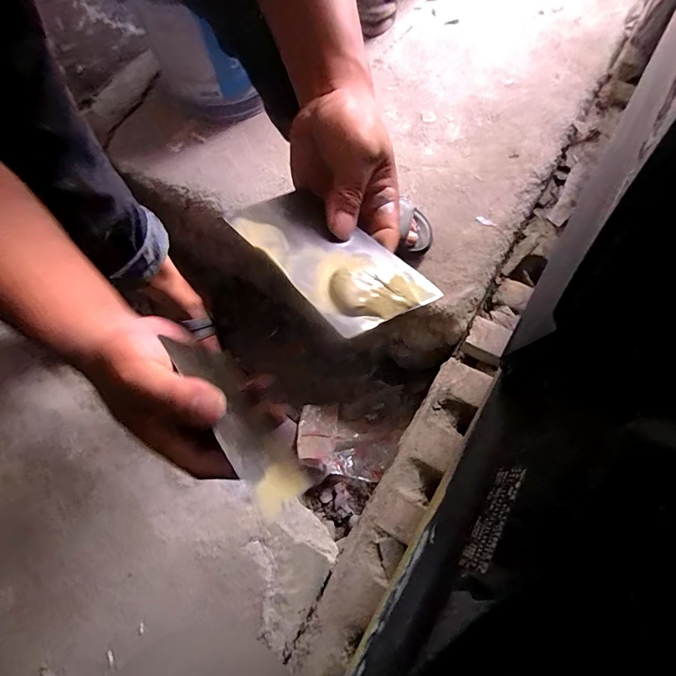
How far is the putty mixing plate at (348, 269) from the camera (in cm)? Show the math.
Edge pixels: (226, 219), (442, 296)
Physical size ≈ 15.0 cm
Size in the image = √((442 − 226)² + (296 − 219)²) = 229 px
Focal length ≈ 390 px
Depth = focal length × physical size ÷ size in the image = 390 × 15.0 ÷ 229 = 25.5 cm
